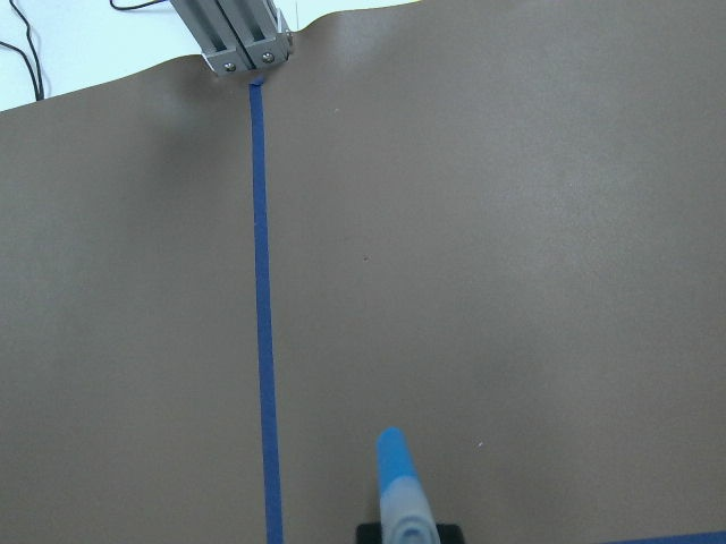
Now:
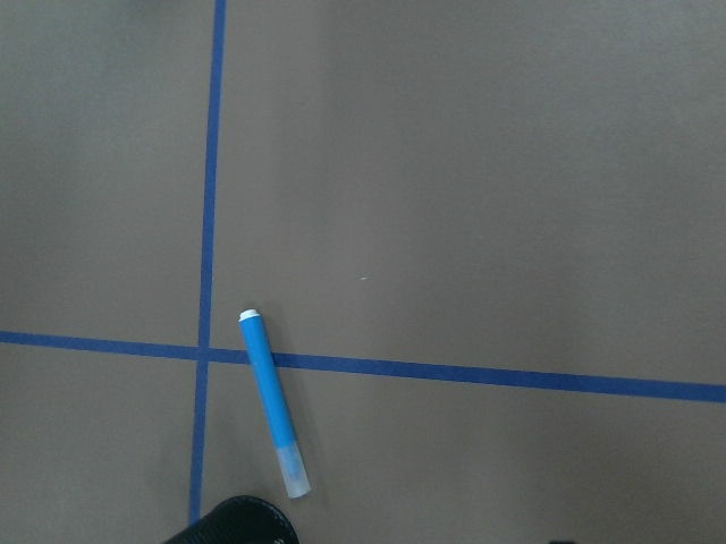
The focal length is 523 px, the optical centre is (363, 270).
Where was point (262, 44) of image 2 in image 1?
[314, 205]
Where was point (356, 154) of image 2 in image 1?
[442, 302]
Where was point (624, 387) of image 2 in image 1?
out of view
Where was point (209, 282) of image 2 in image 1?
[276, 478]
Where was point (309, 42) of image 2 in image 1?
[366, 198]
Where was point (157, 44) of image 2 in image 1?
[190, 216]
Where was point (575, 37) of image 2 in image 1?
[645, 167]
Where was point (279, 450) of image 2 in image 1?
out of view
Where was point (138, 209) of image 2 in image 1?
[174, 397]
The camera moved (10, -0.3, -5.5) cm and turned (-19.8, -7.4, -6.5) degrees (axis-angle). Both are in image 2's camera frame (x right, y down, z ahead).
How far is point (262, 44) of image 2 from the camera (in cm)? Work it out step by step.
In image 1: (314, 205)
Lens distortion: small
With the camera's turn undone = (314, 205) rotated by (19.8, 7.4, 6.5) degrees = (400, 4)
Disparity in x = 400 − 262 = 138 px
Pixels from centre = 400 − 363 = 37 px
Depth = (focal length × move right − pixels from centre × move ahead) ÷ disparity = (523 × 10 − 37 × (-5.5)) ÷ 138 = (5230 − (-203.5)) ÷ 138 = 5433.5 ÷ 138 = 39.4 cm
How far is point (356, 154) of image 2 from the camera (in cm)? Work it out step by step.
In image 1: (442, 302)
Lens distortion: small
With the camera's turn undone = (442, 302) rotated by (19.8, 7.4, 6.5) degrees = (524, 129)
Disparity in x = 524 − 356 = 168 px
Pixels from centre = 524 − 363 = 161 px
Depth = (focal length × move right − pixels from centre × move ahead) ÷ disparity = (523 × 10 − 161 × (-5.5)) ÷ 168 = (5230 − (-885.5)) ÷ 168 = 6115.5 ÷ 168 = 36.4 cm
